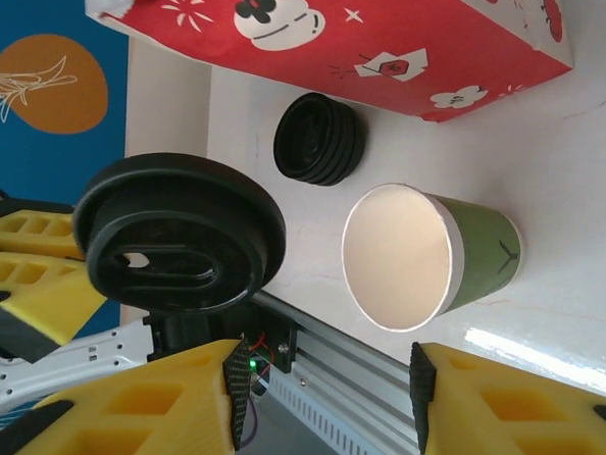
> how far till the fingertips are even with the cup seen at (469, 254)
(Unit: centimetres) Answer in JSON.
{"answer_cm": 12.1}
> Do we move right or left to line up with the cup? Answer in JSON.
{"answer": "right"}
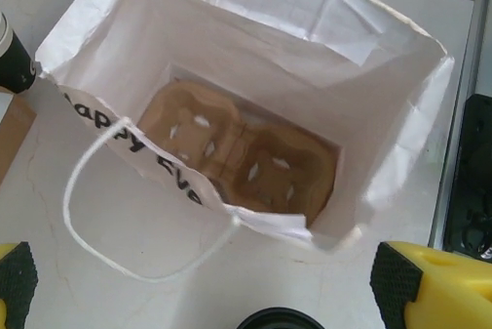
> how far till the fingertips are even with the brown cardboard cup carrier seen at (238, 153)
(Unit: centimetres) Answer in JSON.
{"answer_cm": 27.2}
> Do we move right or left to line up with the brown cardboard cup carrier seen at (238, 153)? Answer in JSON.
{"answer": "right"}
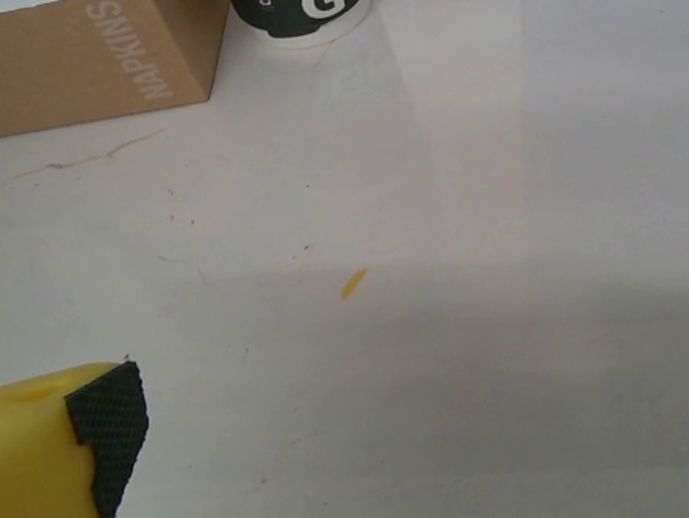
> how far till the fingertips are even with the napkin box seen at (77, 45)
(Unit: centimetres) Answer in JSON.
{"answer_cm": 15.9}
> Do we move right or left to line up with the napkin box seen at (77, 45)? Answer in JSON.
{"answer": "left"}
